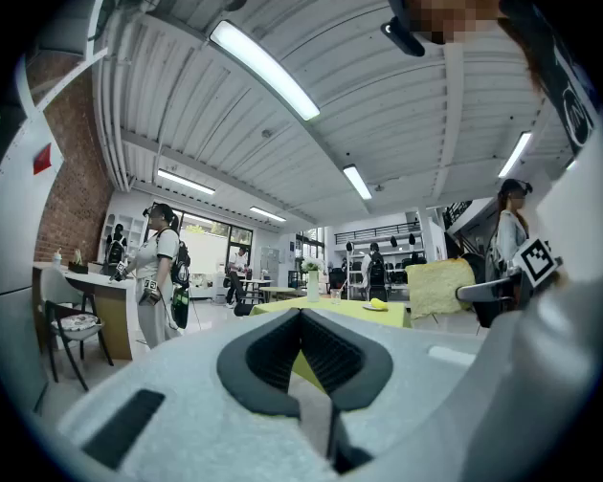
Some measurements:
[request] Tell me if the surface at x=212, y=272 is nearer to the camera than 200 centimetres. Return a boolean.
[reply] False
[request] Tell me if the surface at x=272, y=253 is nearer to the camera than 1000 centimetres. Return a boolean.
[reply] True
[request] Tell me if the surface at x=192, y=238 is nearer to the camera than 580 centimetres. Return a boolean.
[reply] True
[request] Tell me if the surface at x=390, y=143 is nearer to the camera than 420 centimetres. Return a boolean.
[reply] True
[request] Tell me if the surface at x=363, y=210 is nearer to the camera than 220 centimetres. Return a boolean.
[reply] False
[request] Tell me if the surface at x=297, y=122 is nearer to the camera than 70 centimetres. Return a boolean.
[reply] False
